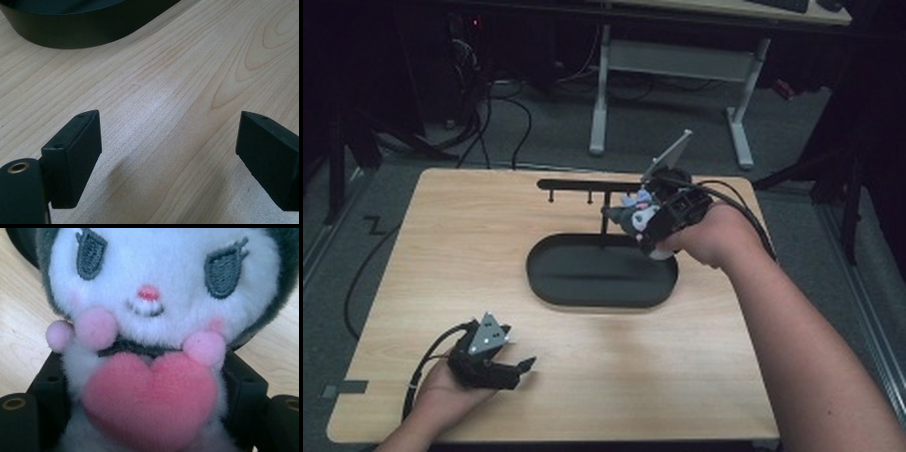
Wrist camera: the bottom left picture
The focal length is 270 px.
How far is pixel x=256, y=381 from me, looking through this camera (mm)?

76 mm

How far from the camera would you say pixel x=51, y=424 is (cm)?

7.3 cm

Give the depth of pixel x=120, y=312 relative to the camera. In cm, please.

6.2 cm

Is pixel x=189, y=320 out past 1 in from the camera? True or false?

True

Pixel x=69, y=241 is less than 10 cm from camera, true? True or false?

True

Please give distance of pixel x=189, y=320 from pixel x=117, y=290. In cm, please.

1.8 cm

